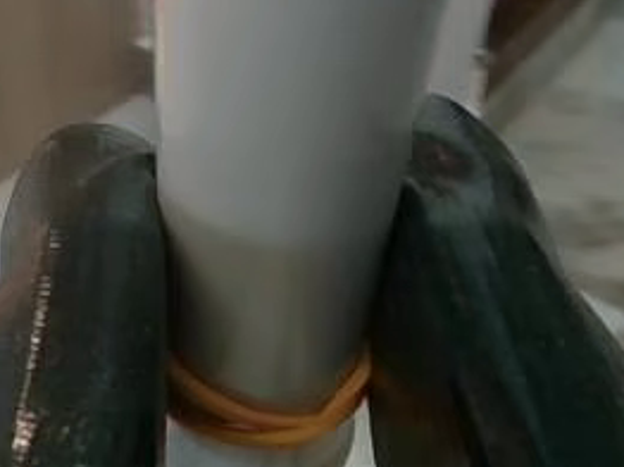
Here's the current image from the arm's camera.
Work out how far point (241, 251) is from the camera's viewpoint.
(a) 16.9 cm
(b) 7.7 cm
b

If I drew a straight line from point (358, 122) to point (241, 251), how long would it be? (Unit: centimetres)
1.4 cm

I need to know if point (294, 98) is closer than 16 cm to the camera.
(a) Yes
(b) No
a

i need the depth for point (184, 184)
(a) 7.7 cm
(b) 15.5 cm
a

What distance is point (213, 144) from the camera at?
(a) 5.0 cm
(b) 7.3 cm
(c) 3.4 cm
b

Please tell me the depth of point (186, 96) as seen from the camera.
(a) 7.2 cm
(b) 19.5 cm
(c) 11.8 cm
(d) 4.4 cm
a

